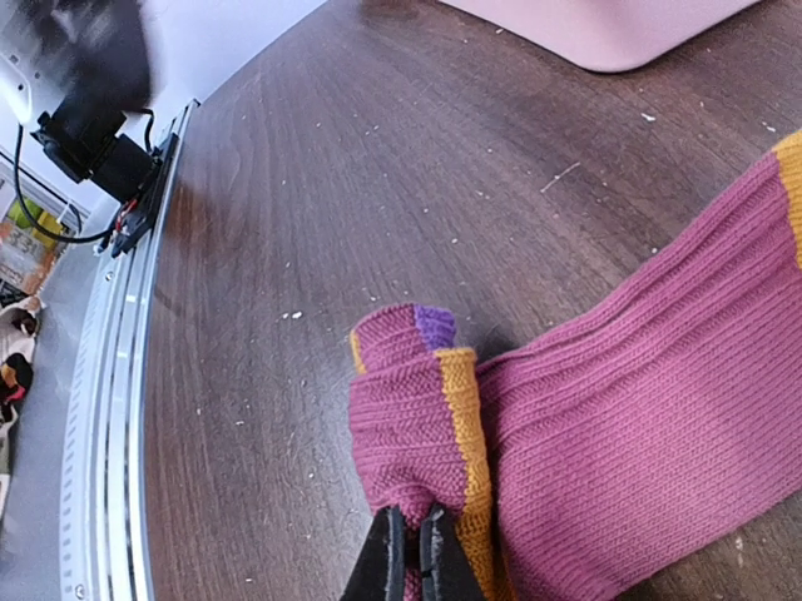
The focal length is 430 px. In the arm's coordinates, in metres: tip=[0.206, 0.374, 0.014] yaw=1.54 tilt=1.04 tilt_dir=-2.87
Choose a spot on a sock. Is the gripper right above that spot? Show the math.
Sock: pixel (644, 425)
Spot straight below the gripper: (442, 525)
Offset right in the image: about 0.056 m
Offset up in the image: about 0.016 m
Image right, in the arm's axes = (cos(yaw), sin(yaw)) = (cos(1.54), sin(1.54)) = (0.031, 1.000)
Image up, in the arm's axes = (-sin(yaw), cos(yaw)) = (-1.000, 0.031)
Move = offset right * image right + offset up * image up = 0.056 * (0.031, 1.000) + 0.016 * (-1.000, 0.031) = (-0.014, 0.056) m
New position = tip + move = (0.206, 0.374) + (-0.014, 0.056) = (0.192, 0.430) m
Distance to move = sqrt((-0.014)^2 + 0.056^2) = 0.058 m
Lined up (within 0.02 m)? 0.058 >= 0.02, so no
